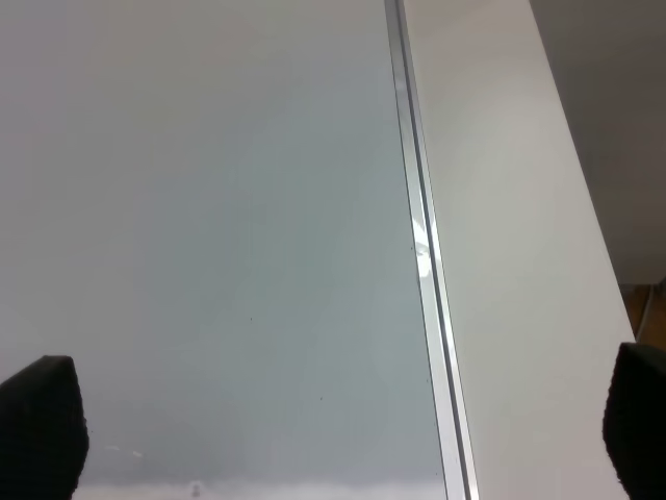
How far does the spot at (418, 136) sit from the spot at (495, 342) in cm? Just the number.
19.6

How far does the spot at (172, 150) sit from the spot at (62, 35) in cm? Just the number.
16.8

How far does the spot at (321, 344) sit from the spot at (426, 384) in cm? Just the number.
7.3

Looking from the camera, how much further away is the spot at (418, 136) than the spot at (495, 342) in cm? Just the number.
10.5

Say the depth of the spot at (596, 297). (in cm) Just the number.
47.3

Tell me if the spot at (426, 384) is nearer to the camera than 20 cm. Answer yes or no.
no

